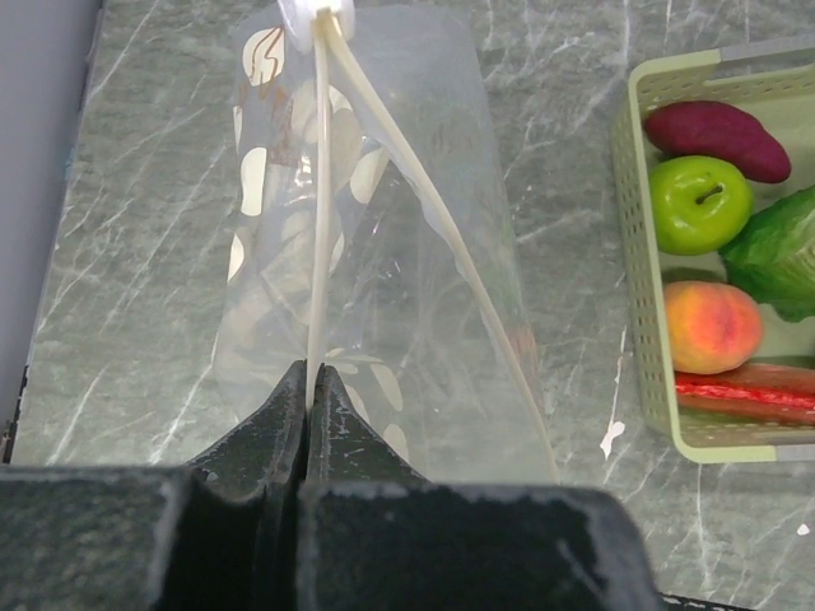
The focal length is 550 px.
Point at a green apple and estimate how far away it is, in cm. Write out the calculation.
Position in the image: (699, 187)
Edge pixels: (697, 156), (708, 250)
Apparent size = sqrt((708 - 697)^2 + (250 - 156)^2) = 95 px
Real size ≈ 7.2 cm
Distance from the camera = focal length * real size / apparent size = 550 * 7.2 / 95 = 41.7 cm
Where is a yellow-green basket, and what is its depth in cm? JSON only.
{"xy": [804, 85], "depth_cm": 43.9}
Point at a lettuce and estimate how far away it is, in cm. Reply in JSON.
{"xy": [800, 257], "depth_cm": 37.0}
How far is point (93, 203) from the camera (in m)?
0.487
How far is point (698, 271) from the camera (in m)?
0.461
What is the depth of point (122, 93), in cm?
49.3
